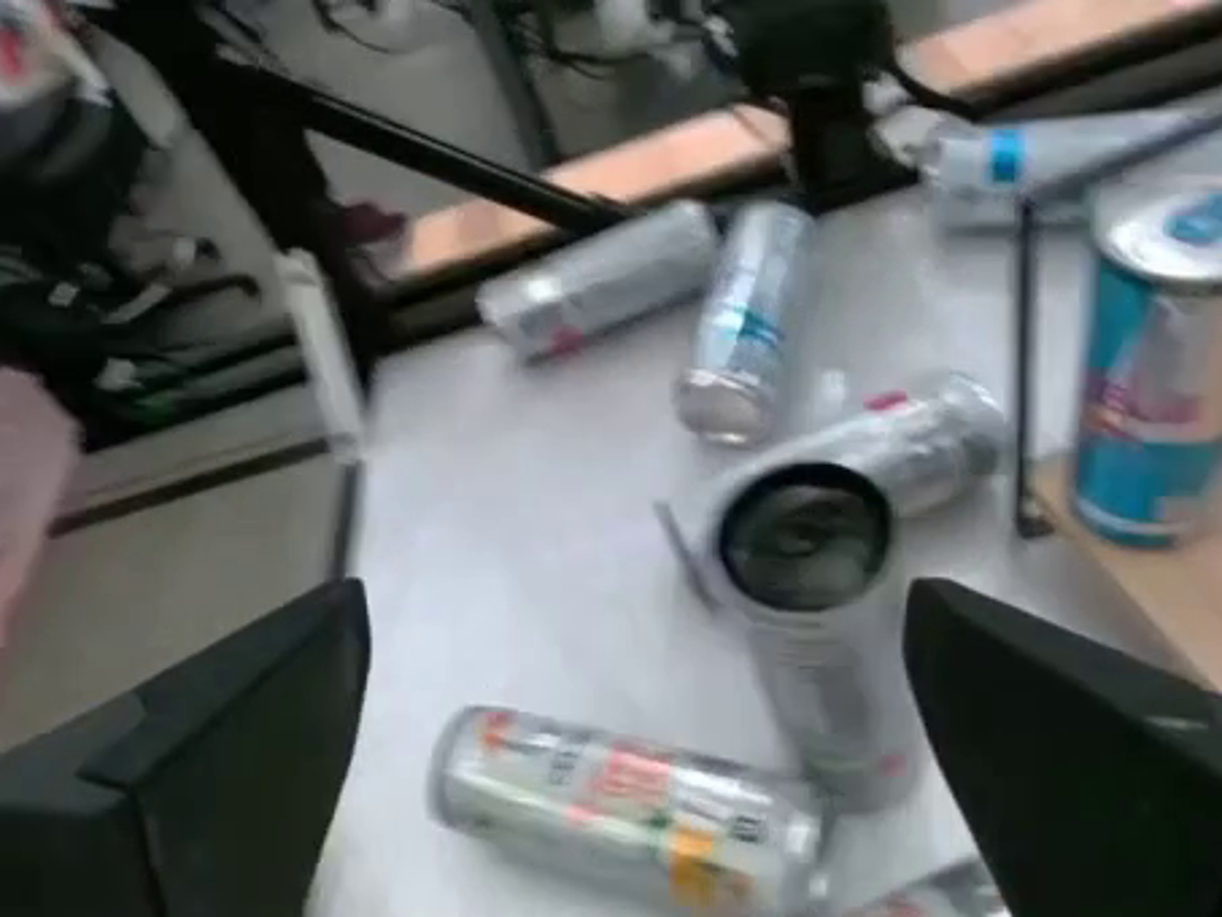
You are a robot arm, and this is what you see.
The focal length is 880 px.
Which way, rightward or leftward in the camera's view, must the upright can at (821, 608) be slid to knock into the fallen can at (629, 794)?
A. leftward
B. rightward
A
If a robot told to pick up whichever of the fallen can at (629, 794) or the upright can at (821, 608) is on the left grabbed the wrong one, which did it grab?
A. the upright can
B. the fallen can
A
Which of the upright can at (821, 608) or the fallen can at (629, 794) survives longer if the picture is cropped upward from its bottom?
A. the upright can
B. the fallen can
A
